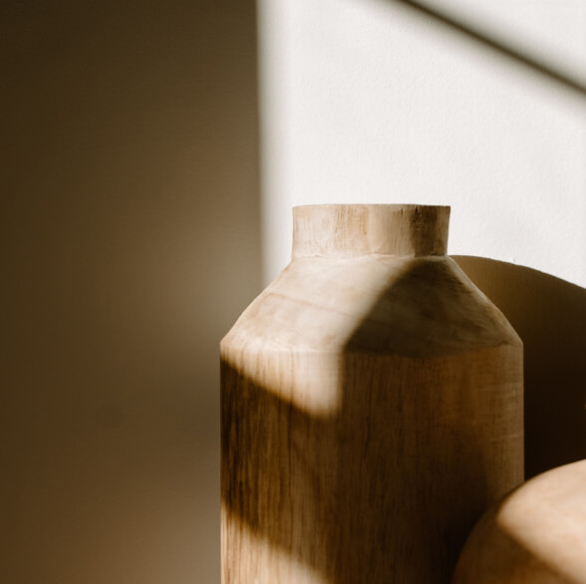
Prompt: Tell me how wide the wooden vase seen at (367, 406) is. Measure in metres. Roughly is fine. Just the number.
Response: 0.15

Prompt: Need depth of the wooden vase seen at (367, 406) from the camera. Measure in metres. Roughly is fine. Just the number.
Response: 0.45

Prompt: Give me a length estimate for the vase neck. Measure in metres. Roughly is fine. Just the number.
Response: 0.08

